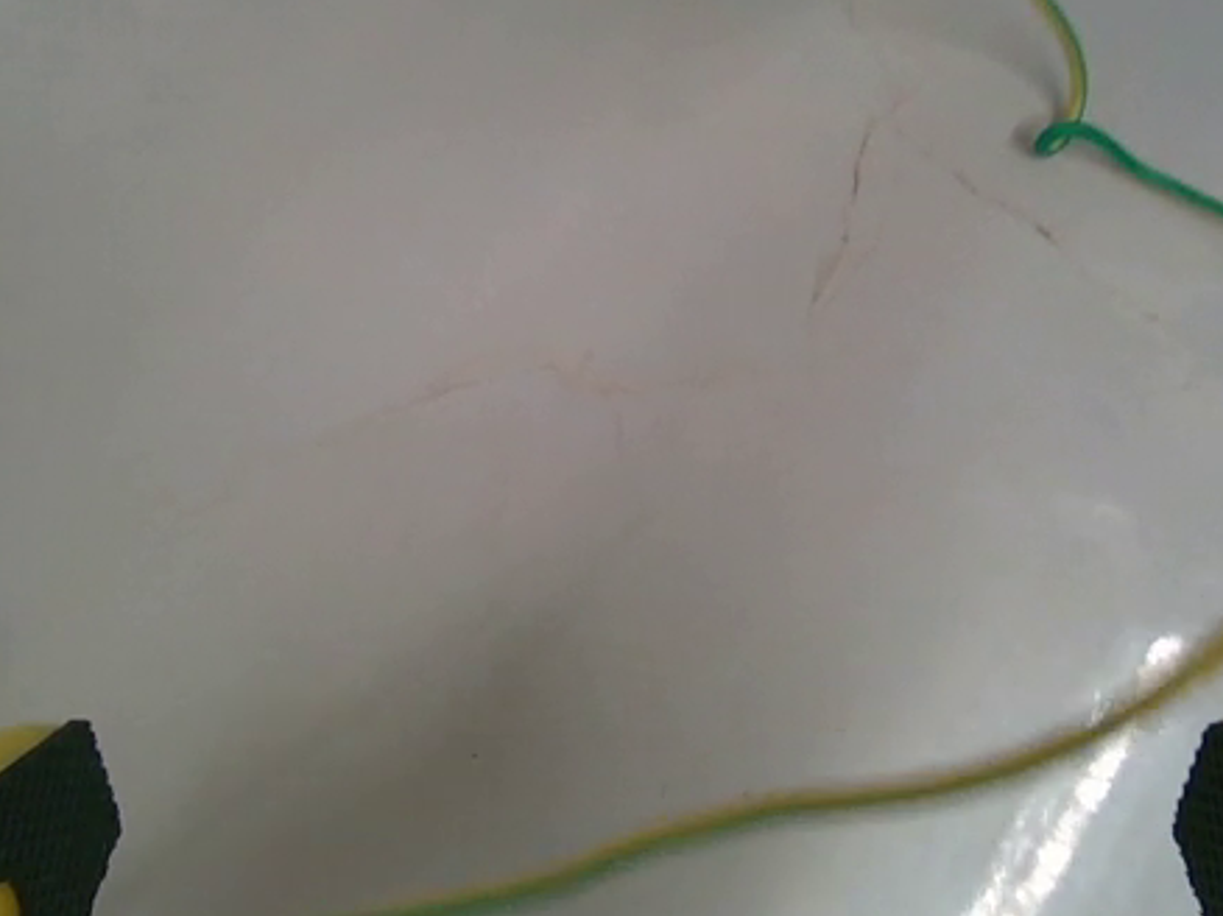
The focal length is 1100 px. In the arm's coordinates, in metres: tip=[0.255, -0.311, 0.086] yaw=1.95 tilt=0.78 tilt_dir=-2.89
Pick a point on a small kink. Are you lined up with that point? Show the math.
Small kink: at (1056, 138)
Where the gripper would land if lowered vertically: (582, 764)
Gap right in the image ~ 0.085 m
Gap up in the image ~ 0.104 m
Image right, in the arm's axes = (cos(yaw), sin(yaw)) = (cos(1.95), sin(1.95)) = (-0.370, 0.929)
Image up, in the arm's axes = (-sin(yaw), cos(yaw)) = (-0.929, -0.370)
Move = gap right * image right + gap up * image up = 0.085 * (-0.370, 0.929) + 0.104 * (-0.929, -0.370) = (-0.128, 0.040) m
New position = tip + move = (0.255, -0.311) + (-0.128, 0.040) = (0.127, -0.271) m
Distance to move = sqrt((-0.128)**2 + 0.040**2) = 0.134 m
Lined up (within 0.02 m)? 0.134 >= 0.02, so no
